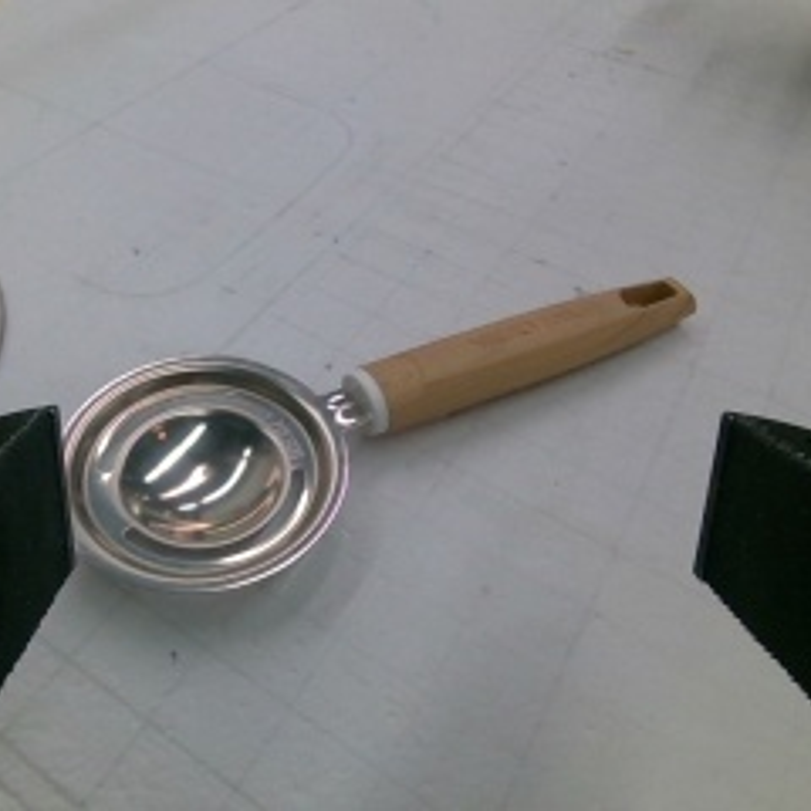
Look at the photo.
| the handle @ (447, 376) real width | 2 cm. |
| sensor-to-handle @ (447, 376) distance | 20 cm. |
